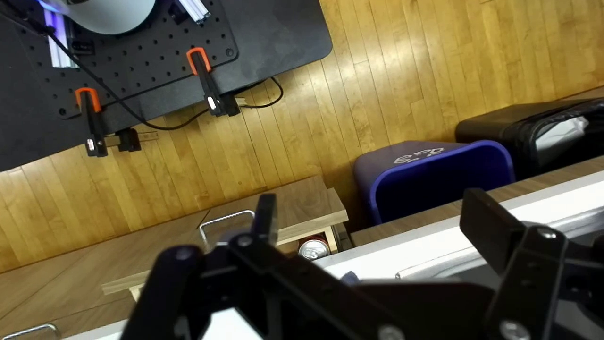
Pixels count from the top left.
How far is point x=107, y=209 from the drawer located at x=302, y=226 in m? A rough figure will do. Digits only. 1.1
0.3 m — is the point located at x=313, y=247 closer than that to the camera? Answer yes or no. No.
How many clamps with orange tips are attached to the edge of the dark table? There are two orange-tipped clamps.
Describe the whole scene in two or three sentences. The camera looks down at a light wooden floor, with a dark table at the upper left and wooden cabinetry with metal handles below it. One drawer is partly open with a can inside, and a blue bin stands on the floor beside a black one. Dark gripper parts fill the bottom edge of the view.
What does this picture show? It shows a downward view of a room with a wooden floor, a dark table, wooden drawers and bins, seen past a black gripper.
Tell me the distance from the camera to the drawer located at x=302, y=226. I need it in m. A rough figure will do. Digits only. 0.6
What's the as-the-crow-flies distance from the point located at x=313, y=247 to point x=199, y=116 in m? A rough figure will do. Digits only. 0.9
